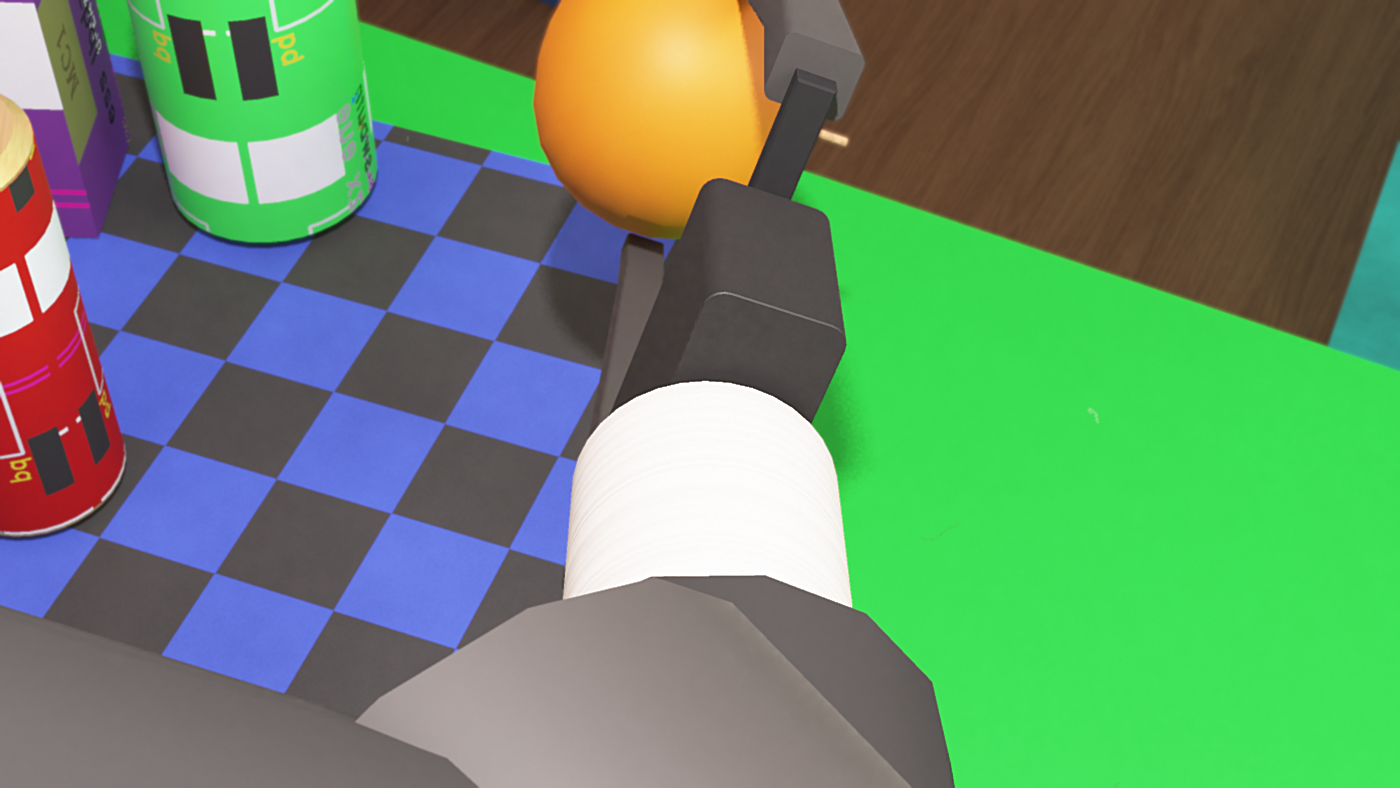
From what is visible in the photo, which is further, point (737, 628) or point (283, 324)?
point (283, 324)

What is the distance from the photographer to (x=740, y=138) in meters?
0.510

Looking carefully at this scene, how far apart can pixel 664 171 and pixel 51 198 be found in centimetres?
16.8

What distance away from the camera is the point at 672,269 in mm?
406

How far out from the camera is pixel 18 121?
1.742 feet

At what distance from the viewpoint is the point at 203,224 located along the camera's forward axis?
687 millimetres

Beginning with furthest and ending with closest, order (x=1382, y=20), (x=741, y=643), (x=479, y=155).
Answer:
1. (x=1382, y=20)
2. (x=479, y=155)
3. (x=741, y=643)

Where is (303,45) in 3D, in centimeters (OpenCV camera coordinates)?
(-12.3, -10.8, 63.6)

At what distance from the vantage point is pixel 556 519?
615 mm

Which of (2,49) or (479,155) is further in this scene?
(479,155)

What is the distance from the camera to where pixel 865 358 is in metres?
0.663

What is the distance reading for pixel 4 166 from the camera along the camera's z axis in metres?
0.520

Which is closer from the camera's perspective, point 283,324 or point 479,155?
point 283,324

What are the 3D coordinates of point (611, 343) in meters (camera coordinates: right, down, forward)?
(-0.022, -0.013, 0.516)

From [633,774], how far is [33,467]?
39.1 cm

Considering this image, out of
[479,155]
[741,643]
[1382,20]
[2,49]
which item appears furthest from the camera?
[1382,20]

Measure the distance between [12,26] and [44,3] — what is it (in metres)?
0.012

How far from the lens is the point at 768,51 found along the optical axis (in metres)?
0.411

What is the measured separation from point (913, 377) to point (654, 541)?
0.340 m

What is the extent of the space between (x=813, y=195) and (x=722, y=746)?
0.485 metres

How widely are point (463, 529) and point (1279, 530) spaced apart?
24.5 centimetres

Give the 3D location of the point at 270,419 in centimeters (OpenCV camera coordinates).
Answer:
(-13.4, 0.8, 64.0)

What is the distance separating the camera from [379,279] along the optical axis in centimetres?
68.3
